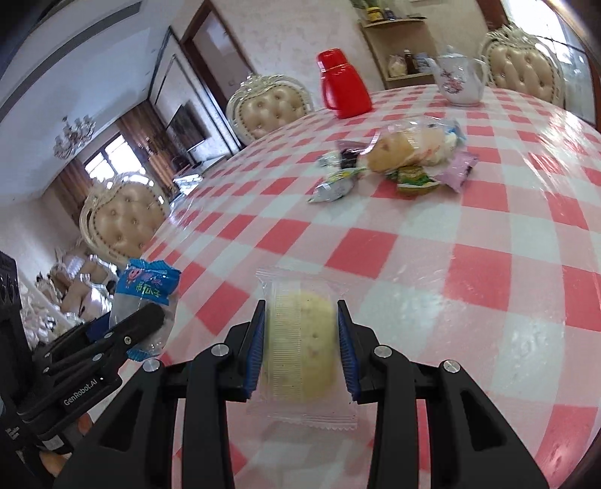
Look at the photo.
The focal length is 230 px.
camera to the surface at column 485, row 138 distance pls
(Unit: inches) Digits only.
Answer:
10.5
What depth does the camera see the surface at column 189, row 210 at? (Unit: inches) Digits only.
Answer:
22.4
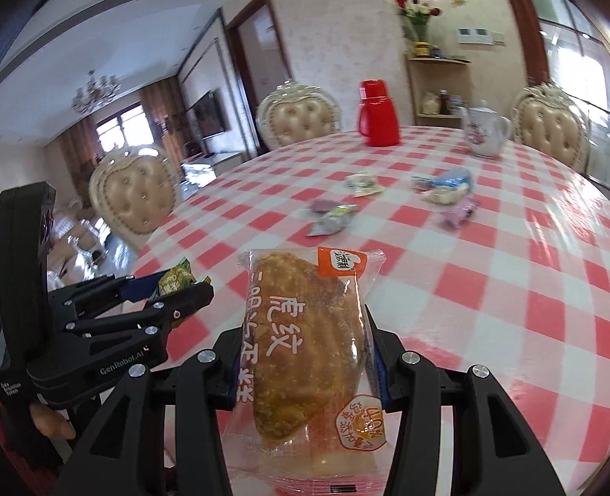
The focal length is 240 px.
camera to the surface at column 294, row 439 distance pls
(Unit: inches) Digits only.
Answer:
2.6
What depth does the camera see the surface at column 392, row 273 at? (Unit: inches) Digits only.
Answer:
10.3
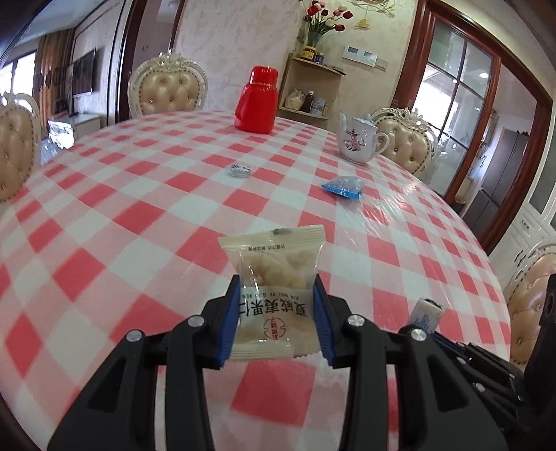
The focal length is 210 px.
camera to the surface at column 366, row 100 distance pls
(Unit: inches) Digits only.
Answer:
49.2
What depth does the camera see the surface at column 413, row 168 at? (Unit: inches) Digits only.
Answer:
46.2
